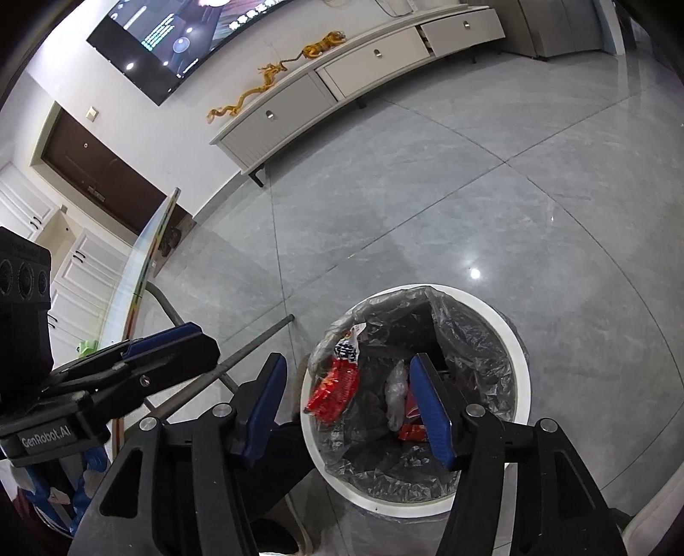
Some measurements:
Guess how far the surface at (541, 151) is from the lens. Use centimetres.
54.4
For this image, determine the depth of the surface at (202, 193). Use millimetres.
1513
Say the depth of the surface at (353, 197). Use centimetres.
85.5
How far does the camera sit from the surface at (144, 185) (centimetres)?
173.1
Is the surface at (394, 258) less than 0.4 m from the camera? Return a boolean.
false
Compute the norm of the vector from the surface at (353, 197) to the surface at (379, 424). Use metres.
0.735
